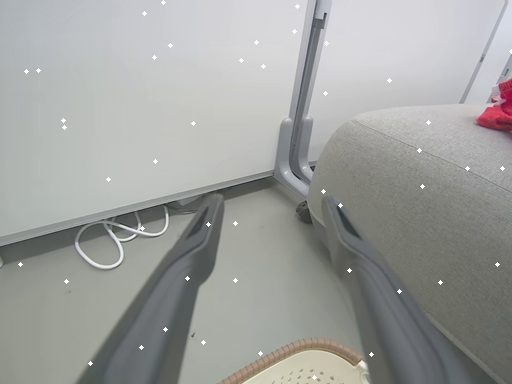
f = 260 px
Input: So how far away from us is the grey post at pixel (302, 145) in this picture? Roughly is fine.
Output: About 79 centimetres
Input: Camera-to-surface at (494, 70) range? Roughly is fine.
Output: About 99 centimetres
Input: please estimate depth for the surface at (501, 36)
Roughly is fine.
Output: About 94 centimetres
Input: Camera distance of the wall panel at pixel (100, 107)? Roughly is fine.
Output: About 47 centimetres
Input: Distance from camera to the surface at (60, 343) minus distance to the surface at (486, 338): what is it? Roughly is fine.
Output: About 14 centimetres
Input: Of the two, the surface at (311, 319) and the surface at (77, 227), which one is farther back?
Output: The surface at (77, 227)
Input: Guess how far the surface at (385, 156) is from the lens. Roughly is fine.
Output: About 39 centimetres
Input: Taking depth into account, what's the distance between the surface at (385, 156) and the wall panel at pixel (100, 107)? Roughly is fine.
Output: About 49 centimetres
